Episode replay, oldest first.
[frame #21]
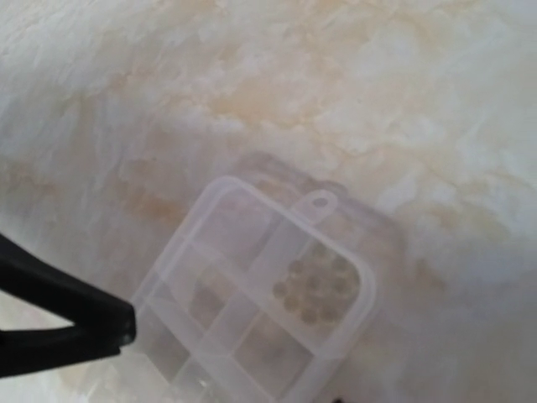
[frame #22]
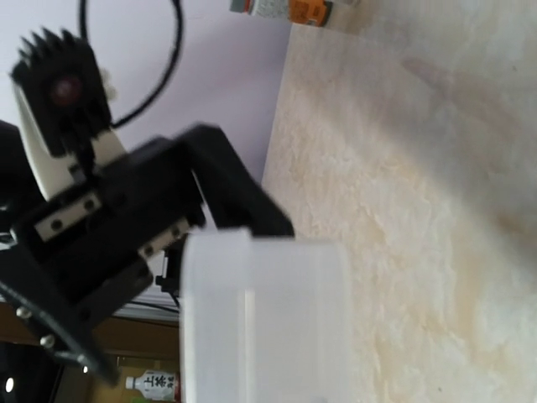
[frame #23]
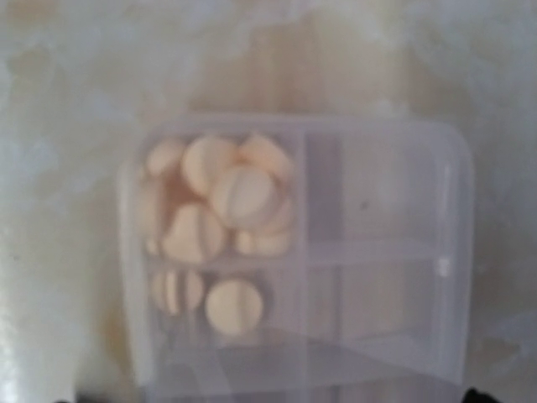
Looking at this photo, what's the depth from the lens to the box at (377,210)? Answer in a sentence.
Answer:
The depth is 10 cm.
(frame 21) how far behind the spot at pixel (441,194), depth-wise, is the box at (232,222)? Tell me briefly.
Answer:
Estimated 3 cm.
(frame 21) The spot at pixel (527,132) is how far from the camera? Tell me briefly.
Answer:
11 cm.
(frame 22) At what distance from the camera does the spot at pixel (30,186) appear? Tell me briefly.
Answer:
Close to 25 cm.
